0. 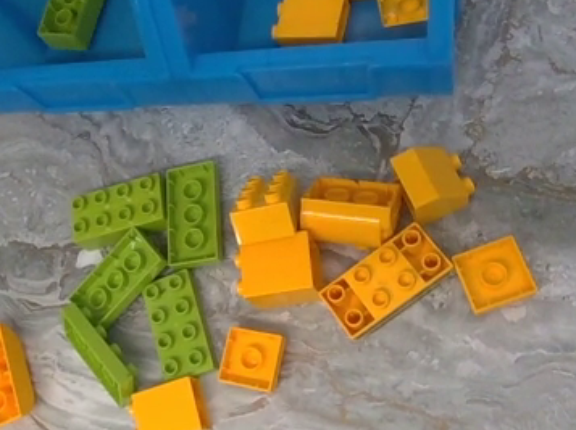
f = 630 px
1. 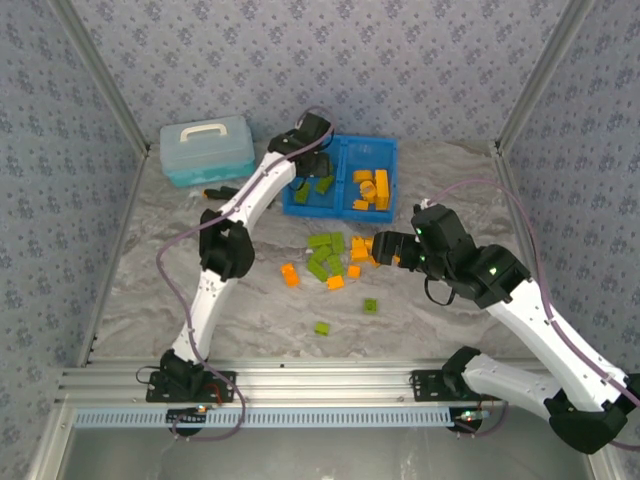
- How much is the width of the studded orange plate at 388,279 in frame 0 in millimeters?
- 35 mm
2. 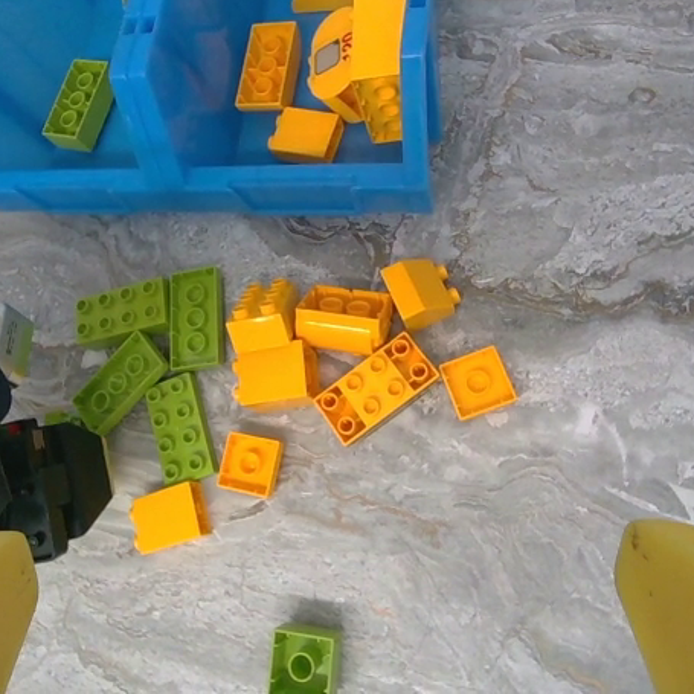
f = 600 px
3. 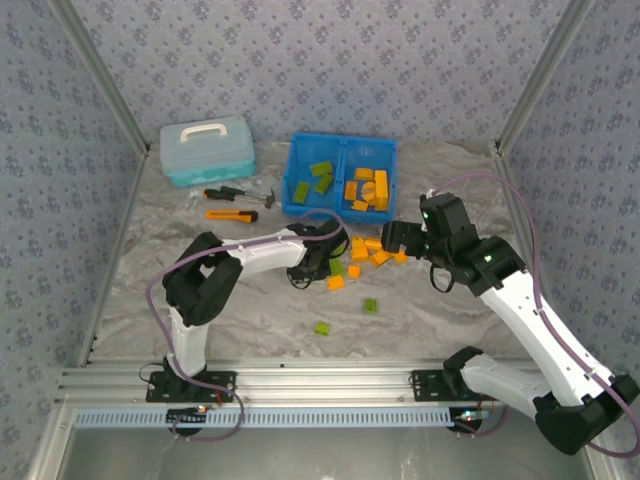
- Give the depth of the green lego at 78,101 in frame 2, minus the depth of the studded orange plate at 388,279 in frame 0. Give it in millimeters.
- 107 mm
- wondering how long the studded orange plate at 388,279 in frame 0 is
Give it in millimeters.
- 63 mm
